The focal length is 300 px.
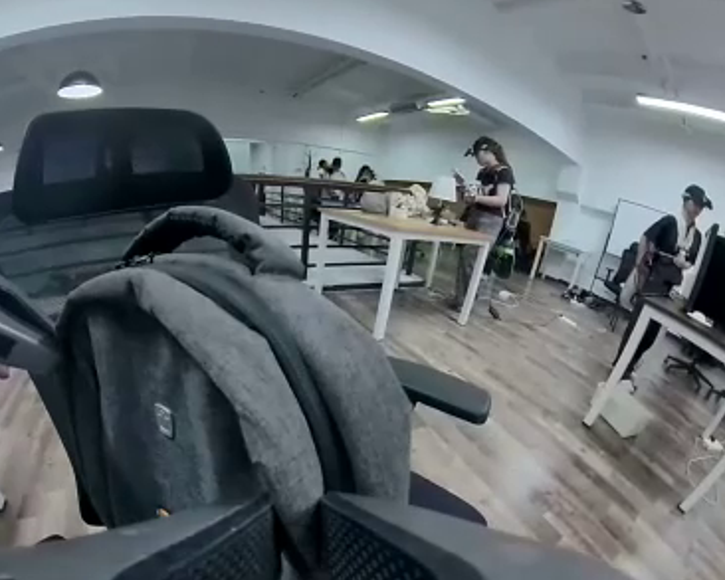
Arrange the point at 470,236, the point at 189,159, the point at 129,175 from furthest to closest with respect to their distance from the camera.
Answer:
the point at 470,236 → the point at 189,159 → the point at 129,175

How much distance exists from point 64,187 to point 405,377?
24.89 inches

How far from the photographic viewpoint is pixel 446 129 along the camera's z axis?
6625 millimetres

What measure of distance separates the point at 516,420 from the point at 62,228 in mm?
1905

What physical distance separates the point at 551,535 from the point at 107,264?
1561mm

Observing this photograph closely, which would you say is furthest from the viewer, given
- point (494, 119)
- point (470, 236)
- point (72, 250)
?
point (494, 119)

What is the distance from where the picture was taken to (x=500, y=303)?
349.8cm

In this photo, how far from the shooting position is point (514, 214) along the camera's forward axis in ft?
8.625

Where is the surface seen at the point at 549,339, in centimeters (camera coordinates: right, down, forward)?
(181.7, 40.9, 272.7)

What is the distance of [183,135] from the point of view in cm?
44.0

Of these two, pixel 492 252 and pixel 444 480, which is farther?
pixel 492 252

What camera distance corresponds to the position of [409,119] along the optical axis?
290.94 inches

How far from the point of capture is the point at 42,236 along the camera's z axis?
29.6 centimetres

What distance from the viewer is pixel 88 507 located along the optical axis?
245 millimetres

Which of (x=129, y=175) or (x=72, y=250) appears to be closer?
(x=72, y=250)

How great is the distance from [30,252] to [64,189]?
4.25 inches

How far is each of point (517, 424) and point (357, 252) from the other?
2.702 metres

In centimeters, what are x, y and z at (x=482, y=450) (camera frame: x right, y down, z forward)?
(57.4, 70.0, 122.4)

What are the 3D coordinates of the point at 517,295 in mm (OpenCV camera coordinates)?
(2123, 28, 4026)

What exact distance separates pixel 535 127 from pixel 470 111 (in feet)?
7.500

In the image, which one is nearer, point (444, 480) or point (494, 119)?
point (444, 480)

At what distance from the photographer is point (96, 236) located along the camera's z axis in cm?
36.6

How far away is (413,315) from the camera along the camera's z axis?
2.637 metres
